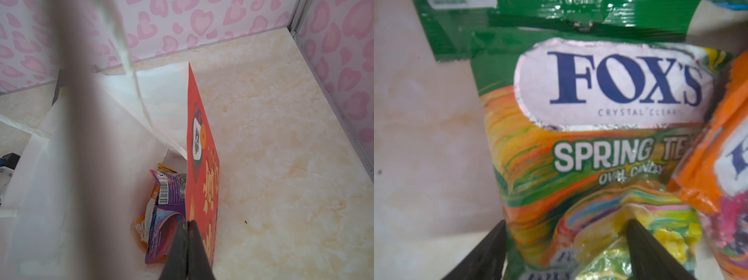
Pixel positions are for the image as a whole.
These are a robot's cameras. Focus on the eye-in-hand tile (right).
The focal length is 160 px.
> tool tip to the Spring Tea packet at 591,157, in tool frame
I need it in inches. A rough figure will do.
0 in to the right, 2 in up and 0 in back.
